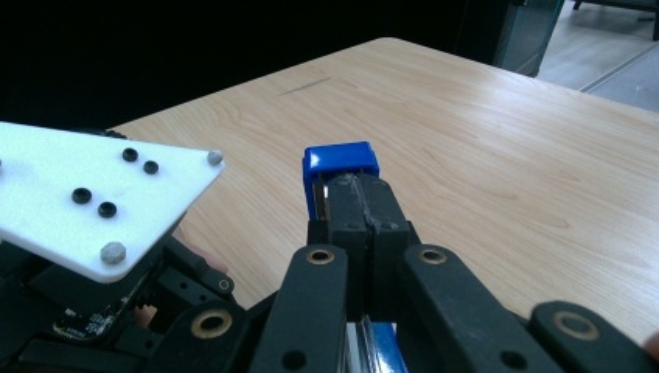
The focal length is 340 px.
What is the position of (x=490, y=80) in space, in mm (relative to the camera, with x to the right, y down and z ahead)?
(221, -145, 461)

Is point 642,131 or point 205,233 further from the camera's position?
point 642,131

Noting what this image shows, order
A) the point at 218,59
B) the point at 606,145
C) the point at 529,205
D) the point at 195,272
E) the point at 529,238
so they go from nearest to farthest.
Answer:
the point at 195,272
the point at 529,238
the point at 529,205
the point at 606,145
the point at 218,59

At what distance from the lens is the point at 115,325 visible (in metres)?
0.116

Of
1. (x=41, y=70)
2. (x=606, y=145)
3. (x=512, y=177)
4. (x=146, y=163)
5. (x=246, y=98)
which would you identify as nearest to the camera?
(x=146, y=163)

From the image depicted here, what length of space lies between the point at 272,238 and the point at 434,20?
1262mm

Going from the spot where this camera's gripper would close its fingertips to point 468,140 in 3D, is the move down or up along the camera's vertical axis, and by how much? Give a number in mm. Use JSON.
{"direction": "up", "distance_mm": 54}

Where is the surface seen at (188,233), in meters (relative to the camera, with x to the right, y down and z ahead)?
(-0.111, 0.038, 0.267)

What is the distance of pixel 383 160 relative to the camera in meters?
0.330

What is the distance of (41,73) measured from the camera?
0.552 metres

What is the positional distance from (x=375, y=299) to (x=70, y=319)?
9.9cm

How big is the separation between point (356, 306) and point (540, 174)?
0.293m

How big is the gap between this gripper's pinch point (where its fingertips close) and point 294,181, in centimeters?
20.4

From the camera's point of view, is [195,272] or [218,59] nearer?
[195,272]

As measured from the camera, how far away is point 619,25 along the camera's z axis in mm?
2605

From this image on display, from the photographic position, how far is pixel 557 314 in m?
0.056

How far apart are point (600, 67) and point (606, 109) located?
2.204 m

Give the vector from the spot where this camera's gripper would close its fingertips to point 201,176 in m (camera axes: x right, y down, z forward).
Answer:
(-0.052, -0.010, 0.002)

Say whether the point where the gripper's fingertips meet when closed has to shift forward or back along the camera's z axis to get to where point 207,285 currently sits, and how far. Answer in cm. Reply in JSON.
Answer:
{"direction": "forward", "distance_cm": 4.1}

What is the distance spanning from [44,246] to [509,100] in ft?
1.504

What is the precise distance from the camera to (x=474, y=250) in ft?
0.795

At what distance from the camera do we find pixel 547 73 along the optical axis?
1.988 meters

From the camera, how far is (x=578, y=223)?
25.8cm

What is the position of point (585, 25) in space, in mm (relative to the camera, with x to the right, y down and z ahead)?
(2019, -1264, 2641)

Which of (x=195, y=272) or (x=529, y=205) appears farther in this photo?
(x=529, y=205)

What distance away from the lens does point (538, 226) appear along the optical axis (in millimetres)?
257
